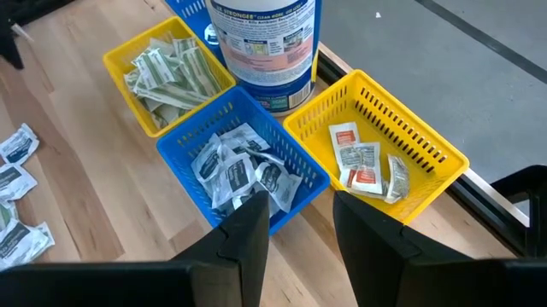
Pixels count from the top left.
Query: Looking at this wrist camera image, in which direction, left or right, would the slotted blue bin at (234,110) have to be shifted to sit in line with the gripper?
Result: right
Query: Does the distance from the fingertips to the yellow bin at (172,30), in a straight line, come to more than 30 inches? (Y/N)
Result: N
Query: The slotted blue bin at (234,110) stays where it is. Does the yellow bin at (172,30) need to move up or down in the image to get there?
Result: down
